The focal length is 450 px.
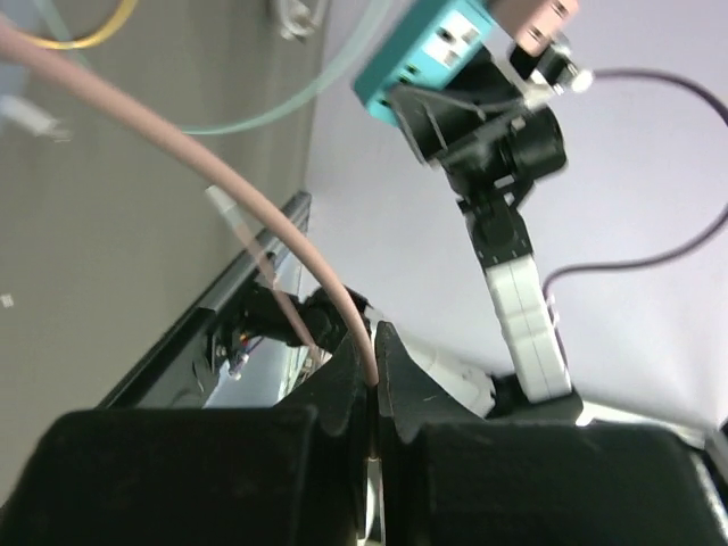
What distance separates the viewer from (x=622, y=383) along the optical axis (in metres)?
0.88

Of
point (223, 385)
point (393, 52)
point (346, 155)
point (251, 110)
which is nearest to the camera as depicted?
point (393, 52)

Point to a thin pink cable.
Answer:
(245, 196)

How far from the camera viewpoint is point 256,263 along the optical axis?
574mm

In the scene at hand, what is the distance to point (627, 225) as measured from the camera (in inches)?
29.68

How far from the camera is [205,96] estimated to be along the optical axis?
0.34 m

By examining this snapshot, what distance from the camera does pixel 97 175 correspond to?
0.24 meters

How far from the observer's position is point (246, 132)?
17.44 inches

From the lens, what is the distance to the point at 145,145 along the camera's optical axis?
0.923ft

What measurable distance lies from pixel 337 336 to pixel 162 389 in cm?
19.3

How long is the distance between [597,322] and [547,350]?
389mm

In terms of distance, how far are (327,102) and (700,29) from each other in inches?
21.72

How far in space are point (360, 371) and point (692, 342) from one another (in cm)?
94.6

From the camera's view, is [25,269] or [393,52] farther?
[393,52]

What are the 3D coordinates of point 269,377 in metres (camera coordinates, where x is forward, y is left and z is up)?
(0.808, 0.183, -0.188)

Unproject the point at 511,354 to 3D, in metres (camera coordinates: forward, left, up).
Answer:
(0.534, -0.170, -0.097)

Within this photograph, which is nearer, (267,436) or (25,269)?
(267,436)

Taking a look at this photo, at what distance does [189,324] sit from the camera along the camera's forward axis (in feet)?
1.45
